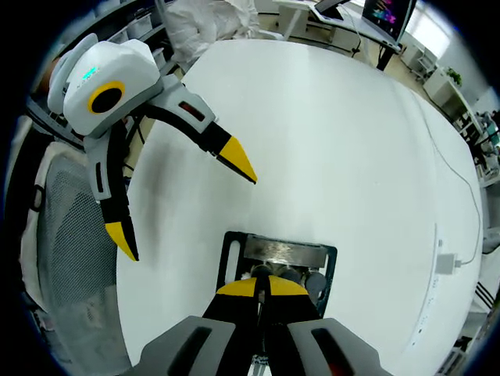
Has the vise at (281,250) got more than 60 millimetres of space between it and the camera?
Yes.

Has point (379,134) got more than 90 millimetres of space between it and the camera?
Yes.

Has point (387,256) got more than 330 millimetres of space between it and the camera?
No.

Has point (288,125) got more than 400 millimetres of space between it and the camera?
No.

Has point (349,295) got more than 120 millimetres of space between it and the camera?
Yes.

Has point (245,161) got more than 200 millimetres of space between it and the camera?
No.

